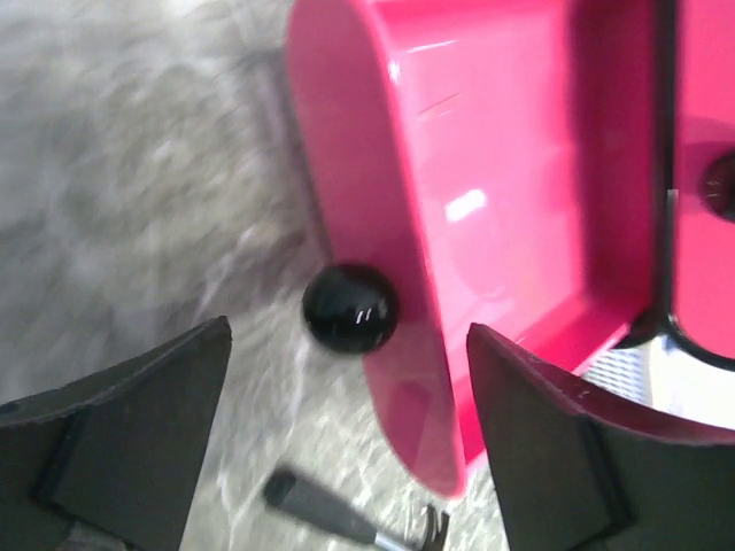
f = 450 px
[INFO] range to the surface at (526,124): 209 millimetres.
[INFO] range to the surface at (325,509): 220 millimetres.
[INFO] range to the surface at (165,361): 104 millimetres.
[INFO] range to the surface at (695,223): 191 millimetres.
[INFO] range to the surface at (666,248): 203 millimetres.
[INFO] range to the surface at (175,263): 163 millimetres.
